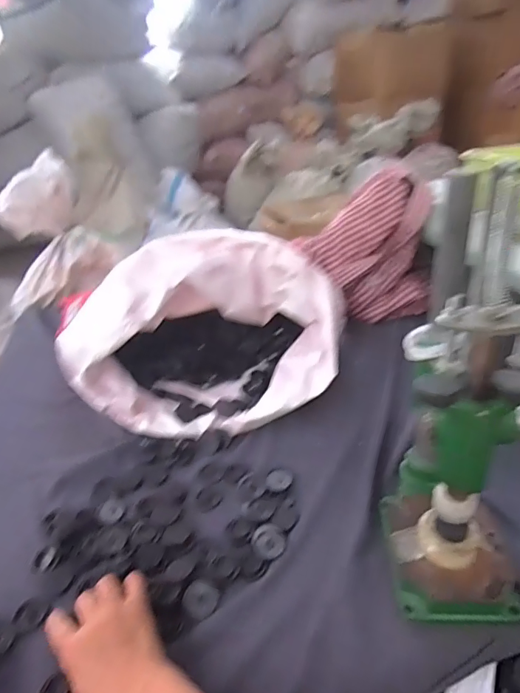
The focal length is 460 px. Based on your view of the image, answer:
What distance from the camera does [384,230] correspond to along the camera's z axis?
88.2 centimetres

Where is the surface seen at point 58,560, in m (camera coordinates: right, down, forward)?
(-0.233, 0.248, 0.535)

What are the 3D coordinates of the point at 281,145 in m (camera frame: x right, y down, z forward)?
(0.121, -1.156, 2.662)

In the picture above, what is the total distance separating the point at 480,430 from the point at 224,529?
1.052ft

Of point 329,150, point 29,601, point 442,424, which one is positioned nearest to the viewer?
point 442,424

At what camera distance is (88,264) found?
117.5 cm

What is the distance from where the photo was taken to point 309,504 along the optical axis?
577 mm

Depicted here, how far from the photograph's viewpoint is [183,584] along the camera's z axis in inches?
19.33

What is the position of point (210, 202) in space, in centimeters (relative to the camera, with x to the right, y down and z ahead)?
(-27.7, -79.8, 256.4)

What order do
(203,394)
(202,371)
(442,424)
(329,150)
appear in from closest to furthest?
(442,424), (203,394), (202,371), (329,150)

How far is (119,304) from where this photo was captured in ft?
2.147

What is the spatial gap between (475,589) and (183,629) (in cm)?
28.8

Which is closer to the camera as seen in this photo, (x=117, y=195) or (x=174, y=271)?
(x=174, y=271)

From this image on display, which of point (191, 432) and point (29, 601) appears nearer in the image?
point (29, 601)

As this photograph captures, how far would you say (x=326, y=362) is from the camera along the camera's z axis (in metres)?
0.697

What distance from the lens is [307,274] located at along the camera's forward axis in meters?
0.682

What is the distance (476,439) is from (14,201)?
110.2 centimetres

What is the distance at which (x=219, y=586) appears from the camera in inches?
19.29

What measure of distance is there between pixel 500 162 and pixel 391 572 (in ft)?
2.377

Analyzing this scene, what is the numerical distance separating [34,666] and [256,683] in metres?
0.218

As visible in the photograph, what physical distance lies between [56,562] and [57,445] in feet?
0.773

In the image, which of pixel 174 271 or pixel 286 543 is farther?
pixel 174 271

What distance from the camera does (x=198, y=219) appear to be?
8.351ft
